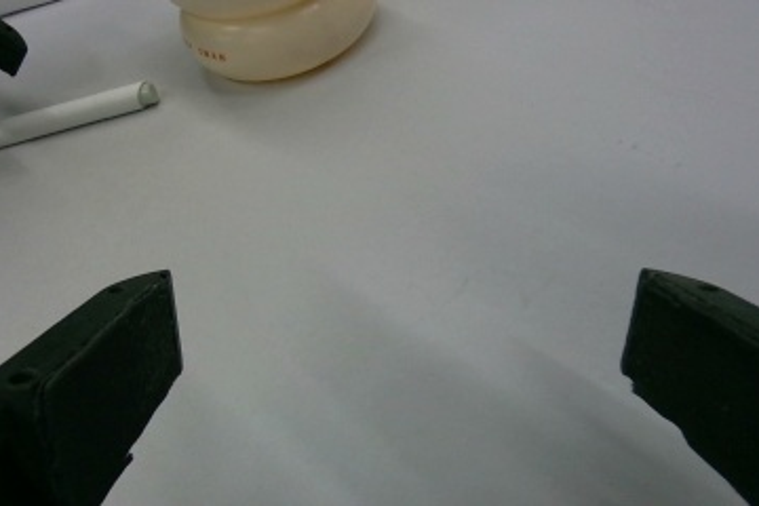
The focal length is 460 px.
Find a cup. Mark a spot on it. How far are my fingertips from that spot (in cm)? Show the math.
Where the fingertips would meet: at (393, 279), depth: about 11.2 cm
Cup: at (275, 36), depth: about 20.1 cm
Ahead = object depth - fingertip depth = 20.1 - 11.2 = 8.9 cm
Right of the fingertips: about -4.5 cm
Down from the fingertips: about -10.1 cm
Straight-line distance = sqrt(ahead^2 + right^2 + down^2) = sqrt(8.9^2 + (-4.5)^2 + (-10.1)^2) = 14.2 cm
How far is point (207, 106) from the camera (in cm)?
22.5
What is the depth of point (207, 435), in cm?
12.7
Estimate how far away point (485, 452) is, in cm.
11.1
